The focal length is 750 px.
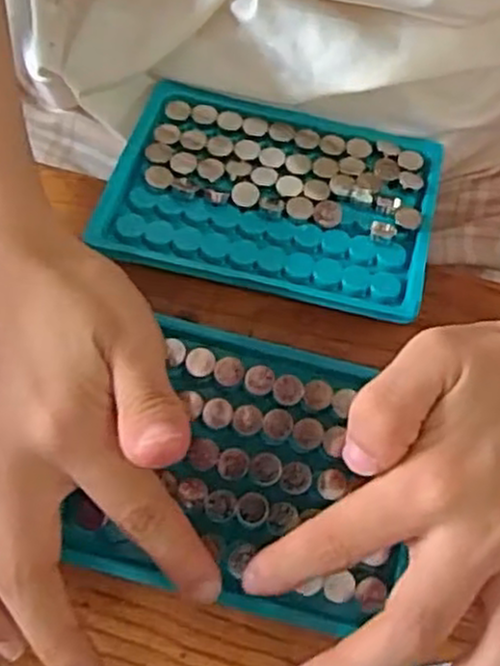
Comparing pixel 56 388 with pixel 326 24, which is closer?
pixel 56 388

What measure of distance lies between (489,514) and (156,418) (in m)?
0.103

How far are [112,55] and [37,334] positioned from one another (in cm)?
14.8

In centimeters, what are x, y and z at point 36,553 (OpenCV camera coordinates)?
(-6.3, 6.5, 23.3)

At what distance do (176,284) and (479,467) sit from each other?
14.3cm

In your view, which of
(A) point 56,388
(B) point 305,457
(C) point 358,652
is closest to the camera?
(C) point 358,652

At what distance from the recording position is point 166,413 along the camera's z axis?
23.0 centimetres

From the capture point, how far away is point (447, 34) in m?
0.287

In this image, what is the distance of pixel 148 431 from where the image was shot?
0.224 meters

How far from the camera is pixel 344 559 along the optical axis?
0.230 m

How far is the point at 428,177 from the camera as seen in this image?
317 mm

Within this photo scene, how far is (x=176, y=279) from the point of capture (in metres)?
0.305

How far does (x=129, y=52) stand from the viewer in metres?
0.326

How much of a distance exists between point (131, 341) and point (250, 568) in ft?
0.273

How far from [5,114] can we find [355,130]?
0.469ft

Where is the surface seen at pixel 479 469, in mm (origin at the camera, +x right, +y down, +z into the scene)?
(68, 40, 218)

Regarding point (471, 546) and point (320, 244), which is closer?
point (471, 546)

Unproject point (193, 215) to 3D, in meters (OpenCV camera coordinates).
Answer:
(-0.023, -0.048, 0.307)

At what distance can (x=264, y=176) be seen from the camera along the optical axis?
12.18 inches

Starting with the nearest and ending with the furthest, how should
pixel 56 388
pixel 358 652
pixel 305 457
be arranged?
pixel 358 652 < pixel 56 388 < pixel 305 457

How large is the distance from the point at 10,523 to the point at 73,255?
3.45 inches

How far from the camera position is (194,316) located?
30.6 centimetres

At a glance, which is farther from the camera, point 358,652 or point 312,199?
point 312,199
